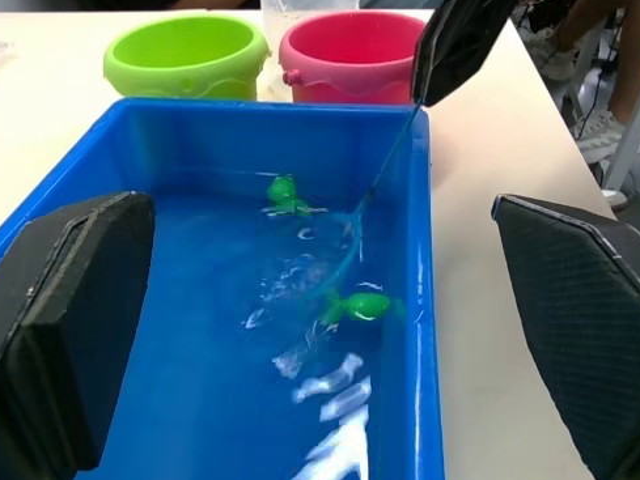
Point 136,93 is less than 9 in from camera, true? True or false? False.
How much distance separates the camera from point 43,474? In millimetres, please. 63 mm.
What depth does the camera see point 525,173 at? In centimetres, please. 37.9 cm.
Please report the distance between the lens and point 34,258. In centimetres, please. 6.3 cm.
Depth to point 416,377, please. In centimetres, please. 17.2 cm.
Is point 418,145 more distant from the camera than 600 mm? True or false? False.
